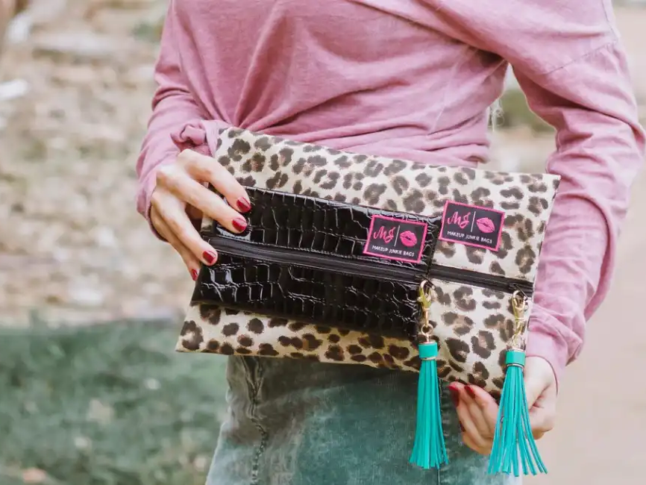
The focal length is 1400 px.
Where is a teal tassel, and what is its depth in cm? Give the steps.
Position in the image: (515, 425)
Edge pixels: (512, 349), (516, 476)
Span in the image = √((516 - 512)² + (476 - 349)²) = 127 px
Physical span ≈ 9.8 cm
Depth = focal length × physical span / span in the image = 1400 × 9.8 / 127 = 108.0 cm
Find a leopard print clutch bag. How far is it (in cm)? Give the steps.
Position in the image: (369, 260)
Edge pixels: (204, 268), (537, 263)
Span in the image = √((537 - 204)² + (268 - 263)²) = 333 px
Physical span ≈ 26.5 cm
Depth = focal length × physical span / span in the image = 1400 × 26.5 / 333 = 111.4 cm
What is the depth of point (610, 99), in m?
1.152
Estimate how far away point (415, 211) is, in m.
1.106
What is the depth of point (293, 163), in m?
1.132
